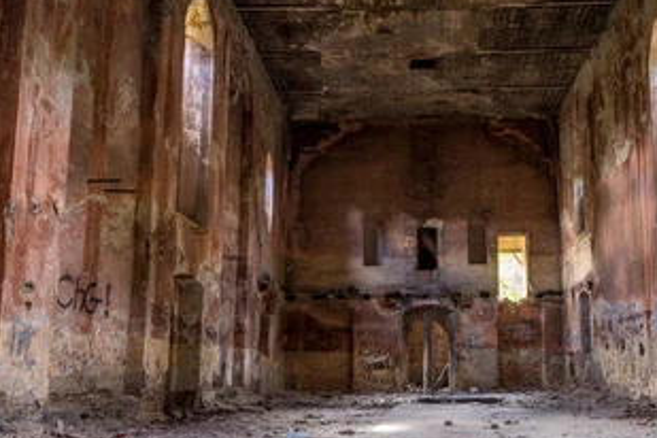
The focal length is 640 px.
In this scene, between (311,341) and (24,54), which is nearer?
(24,54)

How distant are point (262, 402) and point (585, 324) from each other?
26.9ft

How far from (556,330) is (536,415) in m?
7.99

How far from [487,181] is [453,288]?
11.2 feet

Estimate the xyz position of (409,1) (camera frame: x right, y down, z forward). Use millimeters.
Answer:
(1644, -4195, 12977)

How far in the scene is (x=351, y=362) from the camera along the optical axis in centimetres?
1809

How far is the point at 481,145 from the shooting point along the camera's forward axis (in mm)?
19244

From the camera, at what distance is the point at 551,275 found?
1783 cm

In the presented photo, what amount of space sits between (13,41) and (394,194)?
13759 mm

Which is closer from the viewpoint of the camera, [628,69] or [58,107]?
[58,107]

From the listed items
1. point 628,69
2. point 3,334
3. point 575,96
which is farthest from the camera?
point 575,96

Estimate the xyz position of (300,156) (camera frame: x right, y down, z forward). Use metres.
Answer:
(-0.73, -1.79, 19.69)

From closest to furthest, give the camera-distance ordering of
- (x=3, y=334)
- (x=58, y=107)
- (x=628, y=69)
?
(x=3, y=334) < (x=58, y=107) < (x=628, y=69)

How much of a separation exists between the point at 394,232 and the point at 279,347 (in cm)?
476

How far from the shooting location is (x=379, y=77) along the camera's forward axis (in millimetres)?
16528

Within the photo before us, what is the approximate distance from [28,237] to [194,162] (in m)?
4.82

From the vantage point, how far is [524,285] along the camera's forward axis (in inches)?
728

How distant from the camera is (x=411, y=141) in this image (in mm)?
19548

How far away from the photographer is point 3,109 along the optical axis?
20.7 feet

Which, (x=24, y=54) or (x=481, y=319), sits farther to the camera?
(x=481, y=319)

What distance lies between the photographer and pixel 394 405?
13183mm

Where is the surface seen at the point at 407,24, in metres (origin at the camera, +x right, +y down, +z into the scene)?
(1.72, -4.02, 13.90)

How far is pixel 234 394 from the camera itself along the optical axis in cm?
1214
